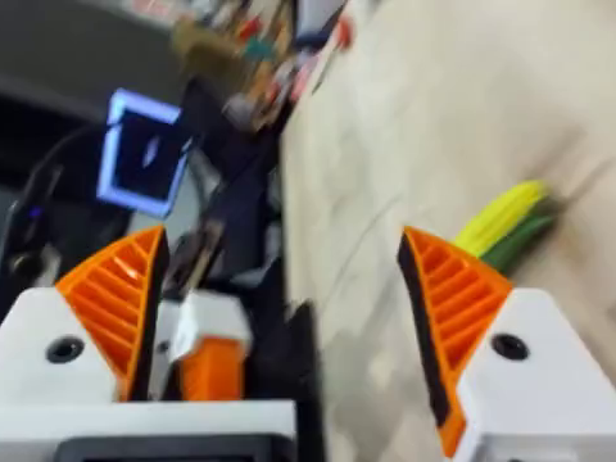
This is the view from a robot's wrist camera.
Input: Quick check: how far is the spot at pixel (x=345, y=180) from the spot at pixel (x=614, y=150)?
A) 336 mm
B) 74 mm
C) 157 mm
Output: A) 336 mm
Input: Please give distance of the spot at pixel (x=132, y=139) from the spot at pixel (x=548, y=247).
A) 1302 mm
B) 915 mm
C) 1854 mm
D) 2640 mm
Output: C) 1854 mm
Input: How far back from the lens is the spot at pixel (x=548, y=247)?
A) 276 mm
B) 439 mm
Output: A) 276 mm
Input: Say the depth of the spot at pixel (x=614, y=150).
A) 254 mm
B) 169 mm
C) 568 mm
D) 380 mm
Output: A) 254 mm
